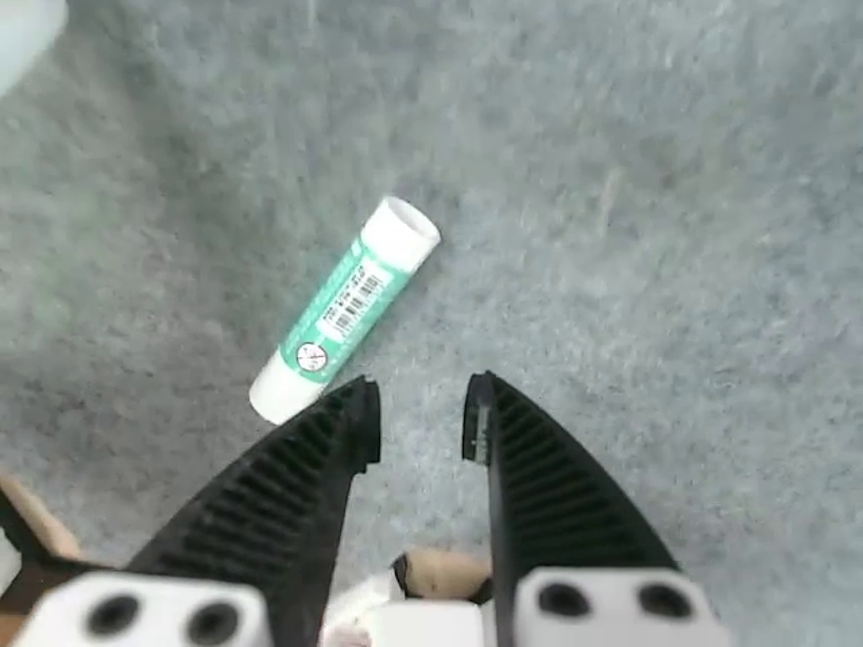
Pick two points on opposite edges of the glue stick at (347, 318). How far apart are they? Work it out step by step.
Actual size ≈ 1.9 cm
Endpoints: (316, 295), (367, 333)
Size in pixels = √((367 - 316)² + (333 - 295)²) = 64 px
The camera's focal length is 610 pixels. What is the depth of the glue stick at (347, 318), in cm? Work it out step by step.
Depth = focal length · actual size / size in pixels = 610 · 1.9 / 64 = 18.1 cm
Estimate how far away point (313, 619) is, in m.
0.094
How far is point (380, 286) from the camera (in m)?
0.175
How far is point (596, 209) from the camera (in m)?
0.176
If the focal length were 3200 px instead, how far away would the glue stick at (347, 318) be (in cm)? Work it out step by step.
Depth = focal length · actual size / size in pixels = 3200 · 1.9 / 64 = 95.0 cm
